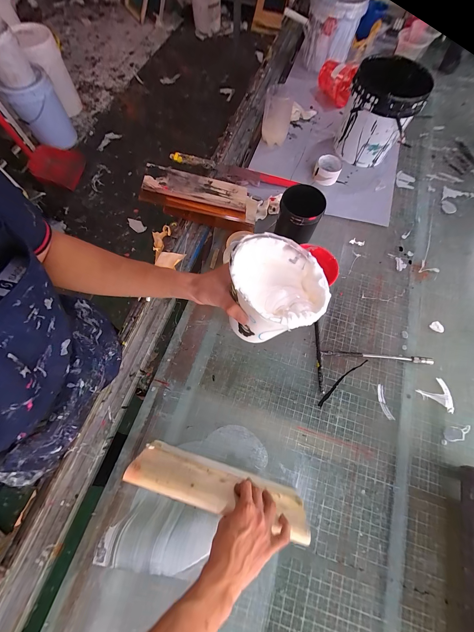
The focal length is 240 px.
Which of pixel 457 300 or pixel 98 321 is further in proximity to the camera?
pixel 457 300

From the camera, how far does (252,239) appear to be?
28.6 cm

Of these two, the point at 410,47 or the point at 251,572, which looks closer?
the point at 251,572

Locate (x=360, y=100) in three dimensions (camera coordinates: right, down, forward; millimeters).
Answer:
(303, -529, 592)

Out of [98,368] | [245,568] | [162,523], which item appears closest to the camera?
[245,568]

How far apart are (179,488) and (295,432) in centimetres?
26.4

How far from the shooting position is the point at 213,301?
0.322 metres

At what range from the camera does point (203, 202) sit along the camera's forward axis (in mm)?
664

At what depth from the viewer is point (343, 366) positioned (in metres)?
0.567

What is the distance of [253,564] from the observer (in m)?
0.319

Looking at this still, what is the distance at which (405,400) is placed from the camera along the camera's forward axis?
0.544 m

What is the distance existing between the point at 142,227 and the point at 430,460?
175.9 cm

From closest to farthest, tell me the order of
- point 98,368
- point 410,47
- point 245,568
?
1. point 245,568
2. point 98,368
3. point 410,47

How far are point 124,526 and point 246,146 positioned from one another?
1.089m

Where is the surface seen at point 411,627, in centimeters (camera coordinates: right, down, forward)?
(31.5, 56.5, 40.5)

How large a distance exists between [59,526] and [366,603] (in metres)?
0.597

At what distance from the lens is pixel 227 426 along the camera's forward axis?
0.519 m

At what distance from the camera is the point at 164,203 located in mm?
669

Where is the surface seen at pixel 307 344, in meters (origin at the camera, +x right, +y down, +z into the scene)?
(0.177, 0.073, 0.586)

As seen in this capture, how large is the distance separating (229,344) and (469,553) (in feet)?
1.923

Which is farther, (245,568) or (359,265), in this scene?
(359,265)

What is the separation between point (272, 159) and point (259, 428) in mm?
856

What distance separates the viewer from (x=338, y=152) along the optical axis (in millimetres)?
749
